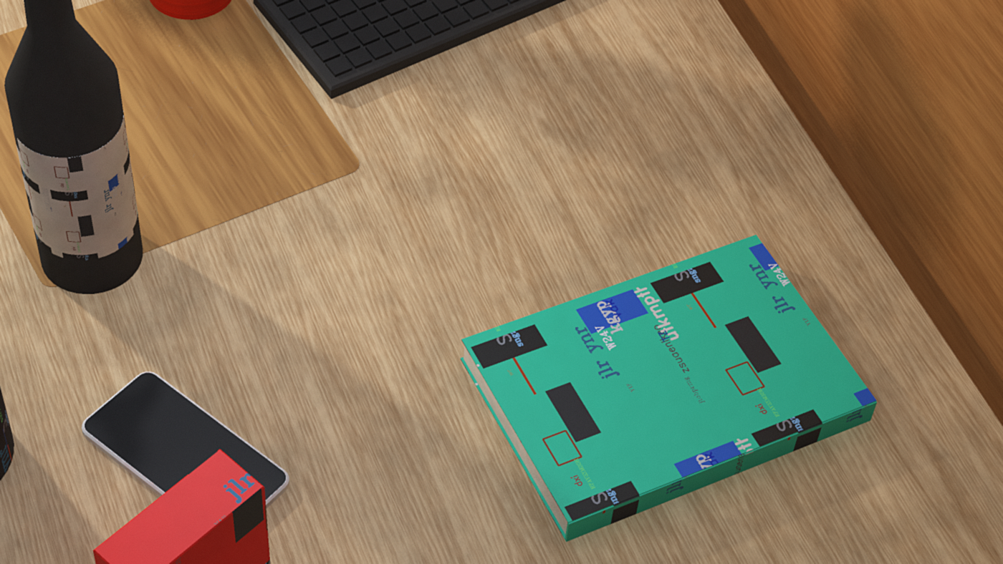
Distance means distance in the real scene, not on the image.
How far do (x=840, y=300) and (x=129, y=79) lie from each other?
0.598 m

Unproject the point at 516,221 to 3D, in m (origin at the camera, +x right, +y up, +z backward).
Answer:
(0.011, 0.047, -1.503)

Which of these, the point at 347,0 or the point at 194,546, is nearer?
the point at 194,546

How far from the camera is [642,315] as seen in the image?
1.421 meters

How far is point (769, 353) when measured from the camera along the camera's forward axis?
1.405 m

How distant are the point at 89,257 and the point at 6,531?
213mm

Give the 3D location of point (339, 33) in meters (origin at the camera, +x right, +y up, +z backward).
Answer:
(-0.134, 0.205, -1.598)

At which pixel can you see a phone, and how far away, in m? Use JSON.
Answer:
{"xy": [171, 437], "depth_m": 1.351}

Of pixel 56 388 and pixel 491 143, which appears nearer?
pixel 56 388

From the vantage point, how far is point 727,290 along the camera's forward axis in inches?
56.69

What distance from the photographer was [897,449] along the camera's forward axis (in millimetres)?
1388

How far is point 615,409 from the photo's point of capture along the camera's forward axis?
1367 mm

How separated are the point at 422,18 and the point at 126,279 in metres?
0.349

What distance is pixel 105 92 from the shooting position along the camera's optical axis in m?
1.302

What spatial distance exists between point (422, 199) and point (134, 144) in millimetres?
233

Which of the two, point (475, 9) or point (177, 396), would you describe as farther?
point (475, 9)

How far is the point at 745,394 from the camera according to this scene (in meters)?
1.381

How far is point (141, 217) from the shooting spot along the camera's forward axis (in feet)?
4.871
